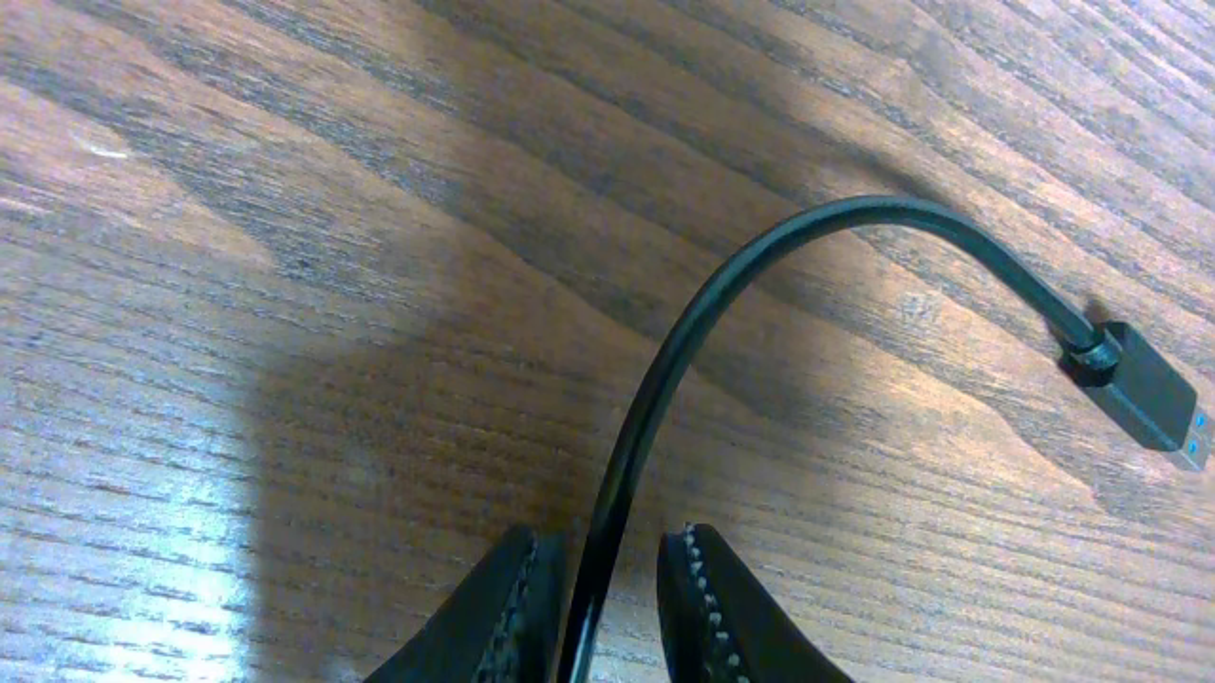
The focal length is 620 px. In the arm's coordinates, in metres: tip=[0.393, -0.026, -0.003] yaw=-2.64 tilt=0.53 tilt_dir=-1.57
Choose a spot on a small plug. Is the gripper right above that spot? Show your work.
Small plug: pixel (1121, 370)
Spot straight below the gripper: (600, 552)
Offset right in the image ≈ 0.106 m
Offset up in the image ≈ 0.030 m
Image right, in the arm's axes = (cos(yaw), sin(yaw)) = (cos(-2.64), sin(-2.64)) = (-0.877, -0.481)
Image up, in the arm's axes = (-sin(yaw), cos(yaw)) = (0.481, -0.877)
Move = offset right × image right + offset up × image up = 0.106 × (-0.877, -0.481) + 0.030 × (0.481, -0.877) = (-0.079, -0.077) m
New position = tip + move = (0.393, -0.026) + (-0.079, -0.077) = (0.314, -0.103) m
Distance to move = √((-0.079)² + (-0.077)²) = 0.110 m
Lined up (within 0.02 m)? 0.110 ≥ 0.02, so no
